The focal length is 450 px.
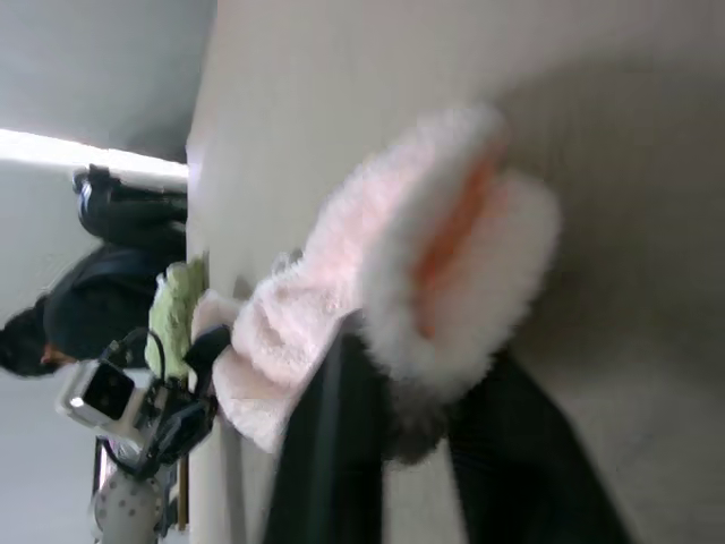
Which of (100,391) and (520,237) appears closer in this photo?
(520,237)

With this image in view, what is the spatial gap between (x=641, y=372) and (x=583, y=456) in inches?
1.51

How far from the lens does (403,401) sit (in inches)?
2.52

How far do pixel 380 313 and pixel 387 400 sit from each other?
13 millimetres

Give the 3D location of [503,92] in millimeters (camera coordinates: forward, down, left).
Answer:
(129, -53, -43)

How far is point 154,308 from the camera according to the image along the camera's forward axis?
0.634 metres

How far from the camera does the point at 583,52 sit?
0.353 feet

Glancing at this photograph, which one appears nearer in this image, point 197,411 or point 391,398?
point 391,398

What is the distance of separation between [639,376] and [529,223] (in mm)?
40

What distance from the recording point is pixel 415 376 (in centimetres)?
6.3

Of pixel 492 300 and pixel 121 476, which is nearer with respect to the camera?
pixel 492 300

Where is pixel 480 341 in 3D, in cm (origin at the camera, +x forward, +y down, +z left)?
(6.6, 1.0, -1.8)

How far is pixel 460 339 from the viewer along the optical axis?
66mm

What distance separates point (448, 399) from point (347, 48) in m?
0.210

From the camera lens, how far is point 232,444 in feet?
1.396

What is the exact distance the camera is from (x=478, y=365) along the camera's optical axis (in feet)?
0.209

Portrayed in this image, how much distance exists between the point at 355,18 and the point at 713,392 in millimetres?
212

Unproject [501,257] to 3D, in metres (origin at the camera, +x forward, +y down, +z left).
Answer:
(0.075, -0.003, -0.024)

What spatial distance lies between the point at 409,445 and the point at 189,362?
36.7 centimetres

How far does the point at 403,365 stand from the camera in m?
0.063

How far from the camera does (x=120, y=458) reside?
388 millimetres
